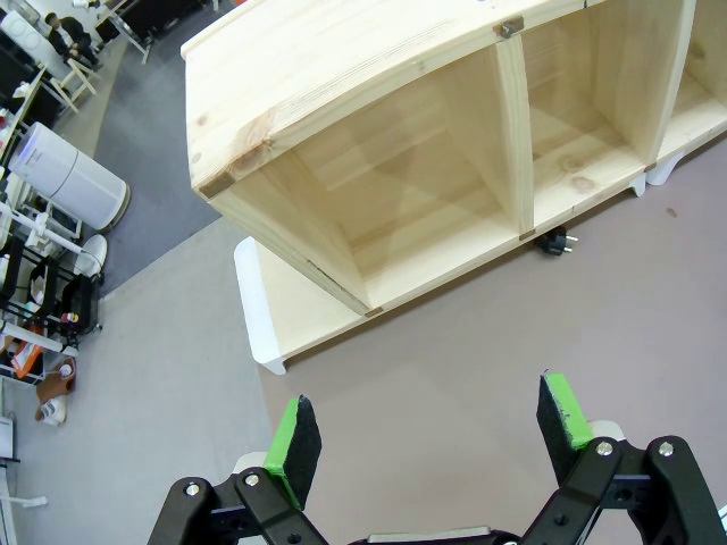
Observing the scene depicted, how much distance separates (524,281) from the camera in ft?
1.532

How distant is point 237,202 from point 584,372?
39.0 centimetres

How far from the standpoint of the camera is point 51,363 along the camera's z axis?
77.27 inches

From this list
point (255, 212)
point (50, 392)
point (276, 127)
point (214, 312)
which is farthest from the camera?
point (50, 392)

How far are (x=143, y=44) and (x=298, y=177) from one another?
13.878 feet

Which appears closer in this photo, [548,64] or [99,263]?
[548,64]

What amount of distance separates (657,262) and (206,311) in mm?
1633

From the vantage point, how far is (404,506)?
1.380ft

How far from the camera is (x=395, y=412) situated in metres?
0.467

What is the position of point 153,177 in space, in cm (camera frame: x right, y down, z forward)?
(-126.4, -60.9, 221.5)

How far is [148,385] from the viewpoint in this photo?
1652mm

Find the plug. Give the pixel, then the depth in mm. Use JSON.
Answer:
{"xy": [556, 241], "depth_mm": 447}

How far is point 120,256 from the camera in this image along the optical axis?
2073 mm

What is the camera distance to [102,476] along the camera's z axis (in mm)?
1576

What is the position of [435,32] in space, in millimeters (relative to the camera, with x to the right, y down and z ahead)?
(40, -135, 196)

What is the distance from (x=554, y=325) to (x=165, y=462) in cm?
164.3

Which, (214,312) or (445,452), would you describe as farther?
(214,312)

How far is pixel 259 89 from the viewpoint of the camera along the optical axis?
23.0cm
